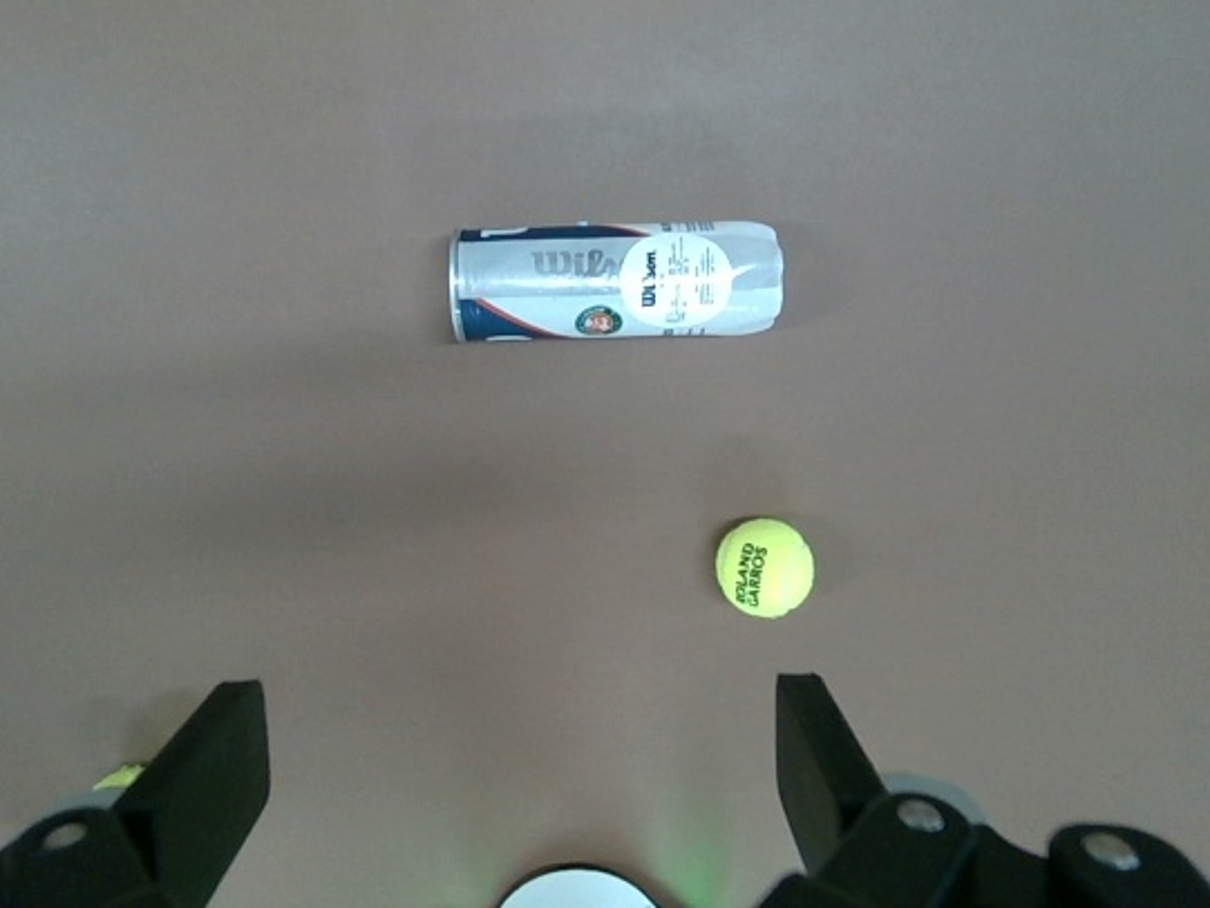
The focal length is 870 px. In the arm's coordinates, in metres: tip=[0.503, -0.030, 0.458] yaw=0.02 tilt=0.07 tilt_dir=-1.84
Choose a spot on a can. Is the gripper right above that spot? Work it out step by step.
Can: pixel (647, 280)
Where the gripper would land: (571, 337)
Gap right in the picture: about 0.050 m
Gap up in the picture: about 0.046 m
Picture right, in the arm's axes = (cos(yaw), sin(yaw)) = (cos(0.02), sin(0.02)) = (1.000, 0.020)
Picture up, in the arm's axes = (-sin(yaw), cos(yaw)) = (-0.020, 1.000)
Move = gap right * picture right + gap up * picture up = 0.050 * (1.000, 0.020) + 0.046 * (-0.020, 1.000) = (0.049, 0.047) m
New position = tip + move = (0.503, -0.030) + (0.049, 0.047) = (0.552, 0.017) m
Distance to move = sqrt(0.049^2 + 0.047^2) = 0.068 m
Lined up (within 0.02 m)? 0.068 >= 0.02, so no
